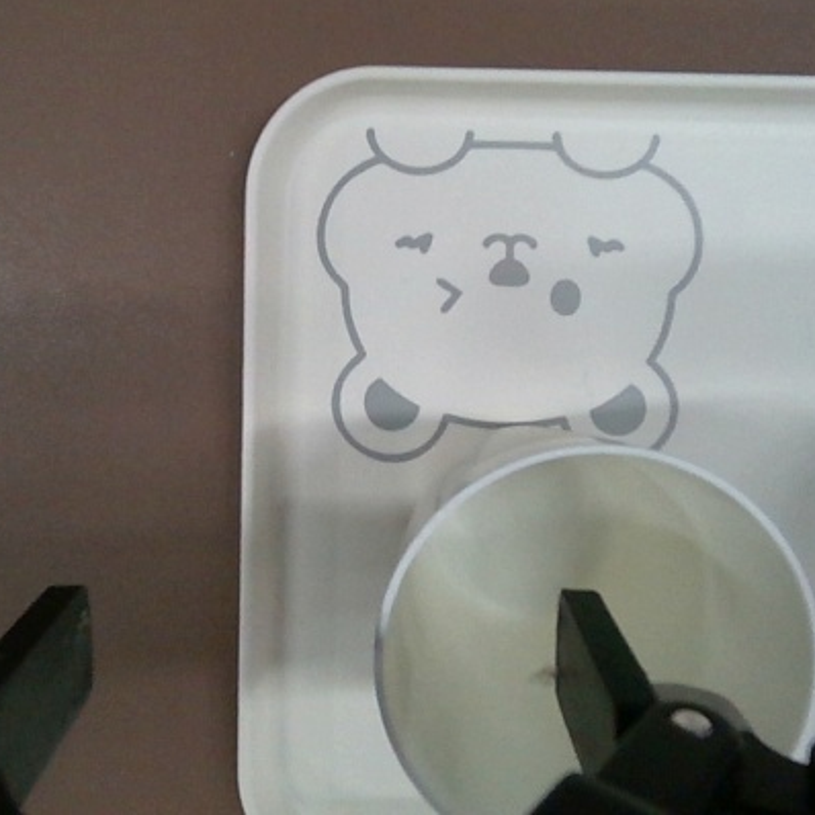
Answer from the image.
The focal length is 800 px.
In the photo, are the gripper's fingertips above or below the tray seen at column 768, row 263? The gripper's fingertips appear below the tray seen at column 768, row 263 in the photo.
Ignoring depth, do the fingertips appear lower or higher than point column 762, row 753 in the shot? The fingertips are higher in the shot.
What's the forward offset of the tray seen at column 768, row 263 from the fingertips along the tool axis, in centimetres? 5.8 centimetres or so.
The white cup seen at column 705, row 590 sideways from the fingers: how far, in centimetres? Close to 9.1 centimetres right.
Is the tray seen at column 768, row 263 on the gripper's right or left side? Going by the photo, right.
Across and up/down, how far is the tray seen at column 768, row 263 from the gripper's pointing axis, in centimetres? Move the gripper 11.8 centimetres right and 7.6 centimetres up.
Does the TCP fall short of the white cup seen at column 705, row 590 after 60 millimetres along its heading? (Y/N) N.
